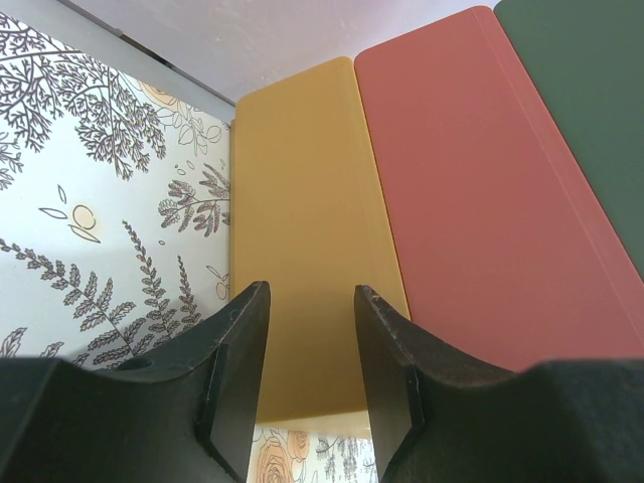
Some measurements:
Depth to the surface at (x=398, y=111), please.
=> 18.2 cm.
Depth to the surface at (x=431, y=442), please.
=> 6.0 cm.
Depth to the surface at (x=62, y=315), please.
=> 9.8 cm.
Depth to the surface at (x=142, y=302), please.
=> 12.6 cm.
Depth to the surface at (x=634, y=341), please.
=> 11.7 cm.
